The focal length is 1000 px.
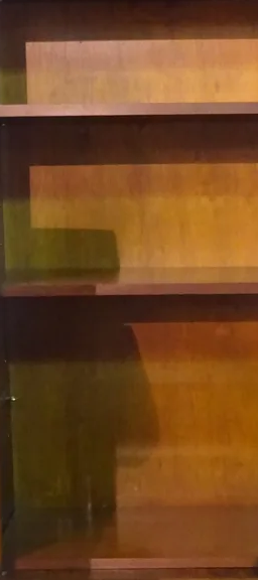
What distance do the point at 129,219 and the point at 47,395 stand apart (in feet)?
1.50

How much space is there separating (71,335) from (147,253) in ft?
0.87

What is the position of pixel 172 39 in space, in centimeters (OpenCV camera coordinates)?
(10, -57, 233)

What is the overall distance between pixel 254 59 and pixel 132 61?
278 mm

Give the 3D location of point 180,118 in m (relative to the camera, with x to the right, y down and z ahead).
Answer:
(0.12, -0.38, 2.27)

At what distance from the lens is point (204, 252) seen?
2.36 m

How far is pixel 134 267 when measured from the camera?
236cm

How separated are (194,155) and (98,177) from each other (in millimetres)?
227

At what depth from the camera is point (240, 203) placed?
2342 millimetres

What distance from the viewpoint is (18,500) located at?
7.89 ft

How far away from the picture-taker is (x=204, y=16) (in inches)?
91.2

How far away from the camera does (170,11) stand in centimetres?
232

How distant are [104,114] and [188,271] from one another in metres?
0.44

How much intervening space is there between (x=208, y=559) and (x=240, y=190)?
0.85 metres

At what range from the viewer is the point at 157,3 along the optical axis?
2.32 metres

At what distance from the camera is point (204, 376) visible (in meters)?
2.37

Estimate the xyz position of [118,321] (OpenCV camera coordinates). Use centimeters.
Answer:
(-2, 8, 237)

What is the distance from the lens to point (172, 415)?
2380 millimetres
